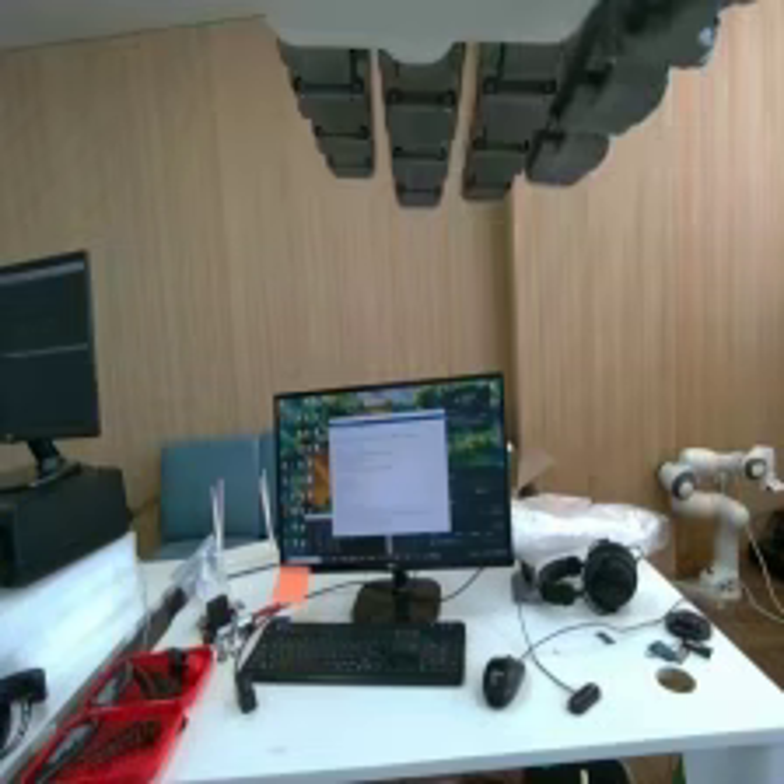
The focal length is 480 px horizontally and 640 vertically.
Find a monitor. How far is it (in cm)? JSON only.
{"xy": [411, 474], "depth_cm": 111.1}
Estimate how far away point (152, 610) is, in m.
1.27
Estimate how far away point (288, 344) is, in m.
2.85
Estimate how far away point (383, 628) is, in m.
1.04
